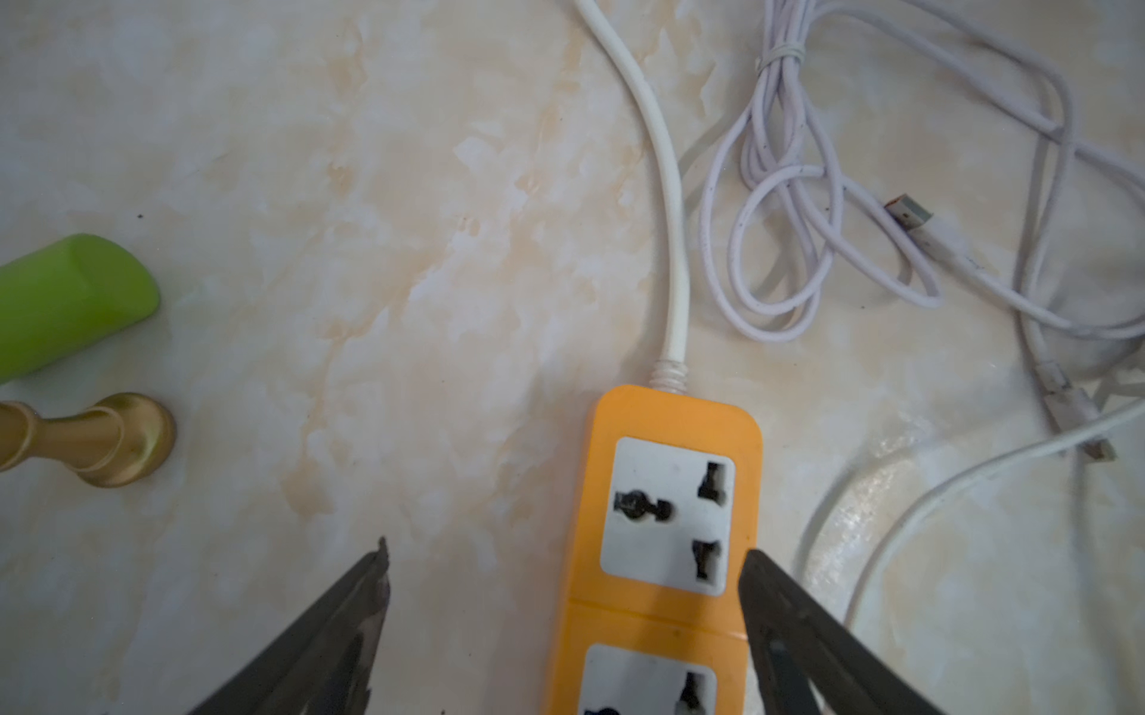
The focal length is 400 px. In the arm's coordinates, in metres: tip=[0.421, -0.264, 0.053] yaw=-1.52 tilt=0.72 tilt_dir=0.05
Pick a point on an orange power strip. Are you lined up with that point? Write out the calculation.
Orange power strip: at (662, 544)
Where the gripper would land if lowered straight down: (567, 567)
Error right in the image ≈ 0.024 m
Error up in the image ≈ 0.005 m
Image right, in the arm's axes = (cos(yaw), sin(yaw)) = (cos(-1.52), sin(-1.52)) = (0.051, -0.999)
Image up, in the arm's axes = (-sin(yaw), cos(yaw)) = (0.999, 0.051)
Move = error right × image right + error up × image up = 0.024 × (0.051, -0.999) + 0.005 × (0.999, 0.051) = (0.006, -0.024) m
Goal = tip + move = (0.421, -0.264) + (0.006, -0.024) = (0.427, -0.288) m
Length of the move = √(0.006² + (-0.024)²) = 0.025 m
Lined up (within 0.02 m)? 0.025 ≥ 0.02, so no
